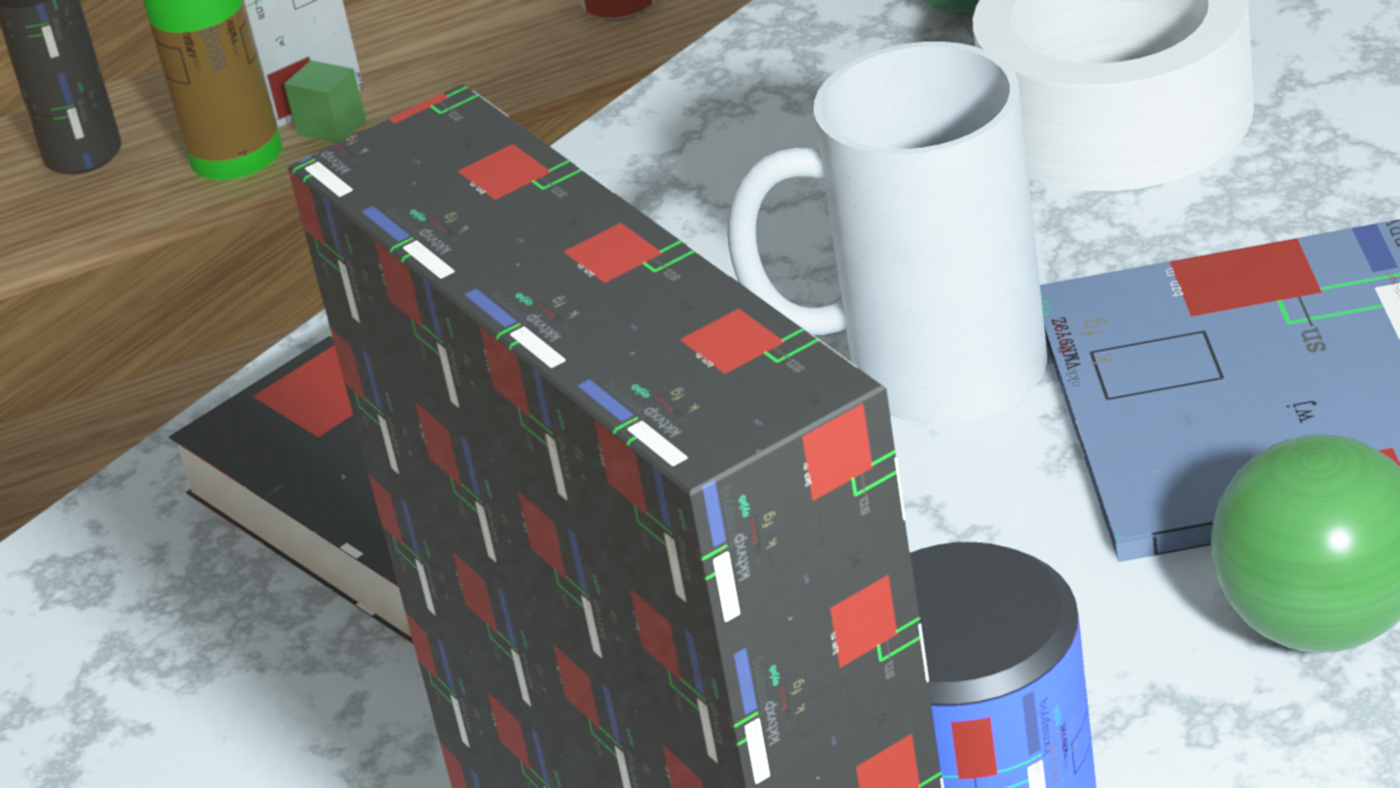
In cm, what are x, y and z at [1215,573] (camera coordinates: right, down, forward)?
(16.2, 5.6, 104.3)

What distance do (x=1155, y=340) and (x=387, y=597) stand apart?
286mm

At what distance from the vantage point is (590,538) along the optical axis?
80.0 centimetres

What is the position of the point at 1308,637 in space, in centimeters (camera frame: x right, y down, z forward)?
(18.7, 7.5, 102.1)

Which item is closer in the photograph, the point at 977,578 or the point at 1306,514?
the point at 977,578

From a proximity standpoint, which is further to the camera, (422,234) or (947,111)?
(947,111)

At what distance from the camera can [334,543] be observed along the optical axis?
3.687 ft

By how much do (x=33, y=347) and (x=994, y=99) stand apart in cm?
143.6

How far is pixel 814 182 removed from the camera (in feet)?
4.278

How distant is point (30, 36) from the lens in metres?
2.099

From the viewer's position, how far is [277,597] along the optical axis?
1148 millimetres

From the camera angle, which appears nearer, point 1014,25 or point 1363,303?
point 1363,303

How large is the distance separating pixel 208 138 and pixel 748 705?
139.9 cm

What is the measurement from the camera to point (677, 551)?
0.756 meters

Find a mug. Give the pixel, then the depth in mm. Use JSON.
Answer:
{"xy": [919, 229], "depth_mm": 1120}

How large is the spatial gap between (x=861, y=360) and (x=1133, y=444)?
105 millimetres

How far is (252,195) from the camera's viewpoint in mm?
2115

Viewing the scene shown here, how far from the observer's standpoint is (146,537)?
3.890ft
